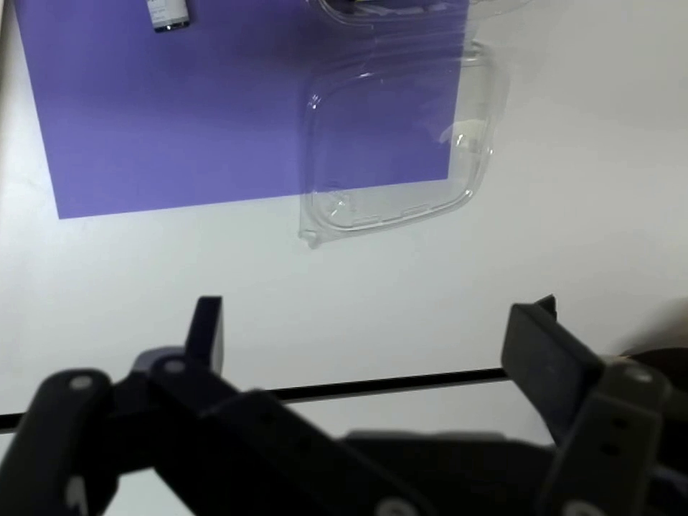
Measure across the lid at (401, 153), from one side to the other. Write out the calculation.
True size ≈ 15.1 cm
Edges: (374, 51), (418, 218)
Size in the image = √((418 - 374)² + (218 - 51)²) = 173 px
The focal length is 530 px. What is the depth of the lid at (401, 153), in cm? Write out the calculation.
Depth = focal length · true size / size in the image = 530 · 15.1 / 173 = 46.3 cm
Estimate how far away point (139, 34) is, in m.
0.348
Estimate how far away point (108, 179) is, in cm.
37.9
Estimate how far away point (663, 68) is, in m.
0.498
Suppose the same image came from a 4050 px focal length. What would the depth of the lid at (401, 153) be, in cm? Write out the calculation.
Depth = focal length · true size / size in the image = 4050 · 15.1 / 173 = 353.5 cm
